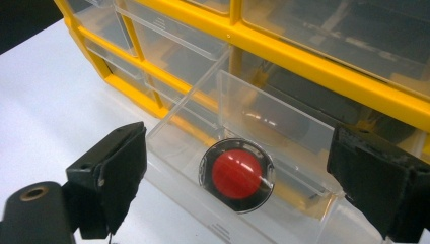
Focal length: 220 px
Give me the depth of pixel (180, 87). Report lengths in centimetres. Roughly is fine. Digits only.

24

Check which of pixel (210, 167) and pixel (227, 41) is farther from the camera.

pixel (210, 167)

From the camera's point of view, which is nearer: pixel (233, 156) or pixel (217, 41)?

pixel (217, 41)

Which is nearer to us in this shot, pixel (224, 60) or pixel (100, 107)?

pixel (224, 60)

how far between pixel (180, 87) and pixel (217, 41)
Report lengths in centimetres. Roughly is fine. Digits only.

10

